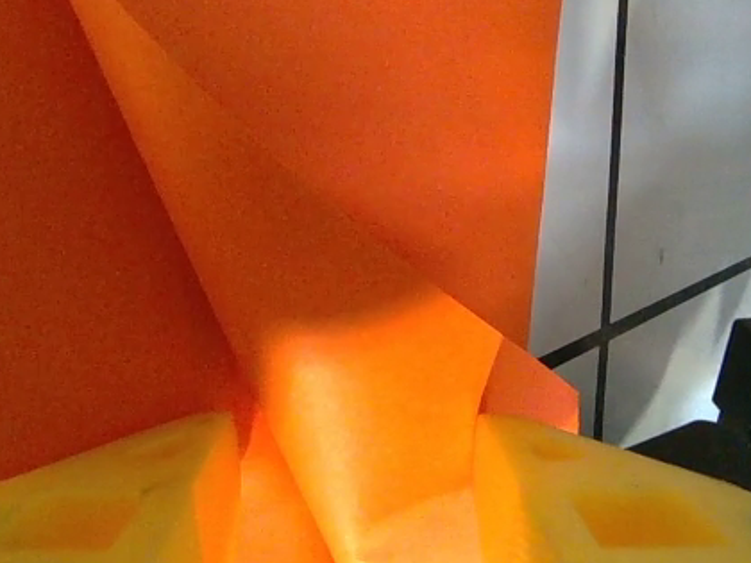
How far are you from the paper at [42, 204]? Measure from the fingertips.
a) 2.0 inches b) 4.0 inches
a
